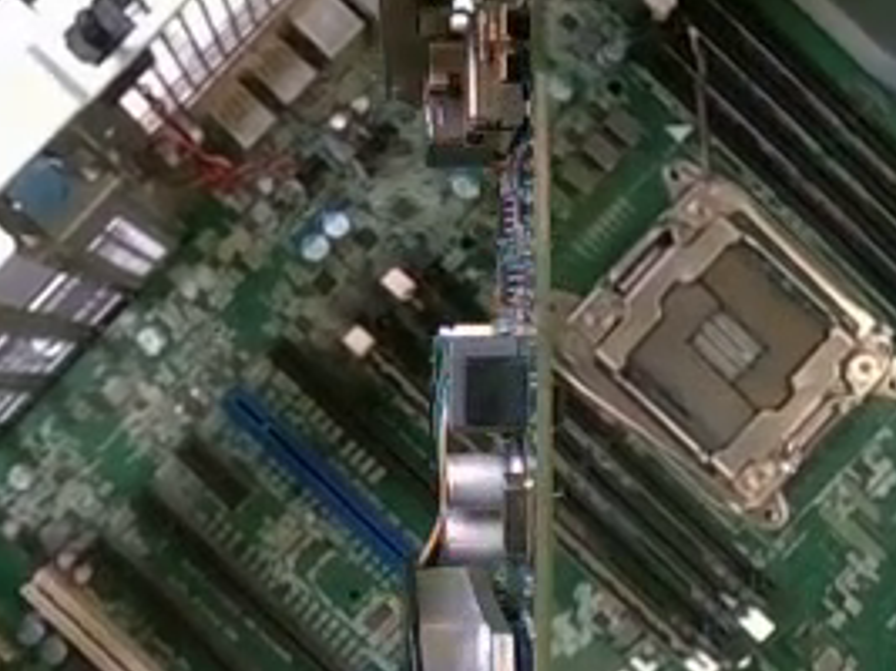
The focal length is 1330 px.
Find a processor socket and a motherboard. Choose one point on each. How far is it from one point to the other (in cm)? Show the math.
Processor socket: at (716, 343), depth ~ 40.5 cm
Motherboard: at (864, 447), depth ~ 40.8 cm
Offset in the image plane ~ 5.6 cm
Depth offset = 40.8 - 40.5 = 0.3 cm
Total distance = sqrt(offset in the image plane**2 + depth offset**2) = sqrt(5.6**2 + 0.3**2) = 5.6 cm
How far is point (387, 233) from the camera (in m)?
0.404
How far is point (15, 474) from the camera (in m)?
0.404
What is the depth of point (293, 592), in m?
0.408
